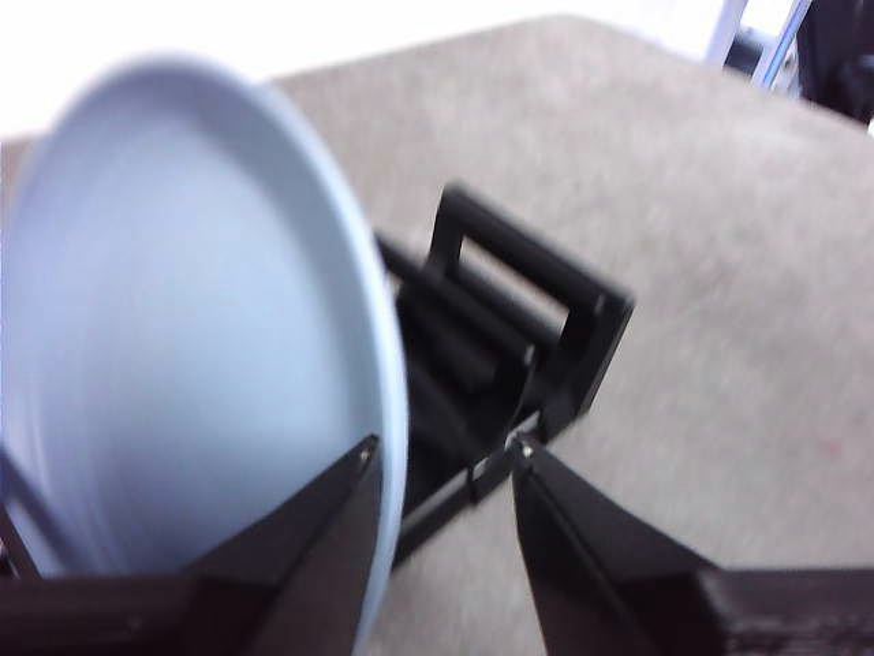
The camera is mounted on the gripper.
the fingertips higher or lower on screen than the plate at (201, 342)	lower
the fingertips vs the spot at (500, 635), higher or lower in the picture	higher
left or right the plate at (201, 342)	left
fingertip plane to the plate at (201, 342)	69 mm
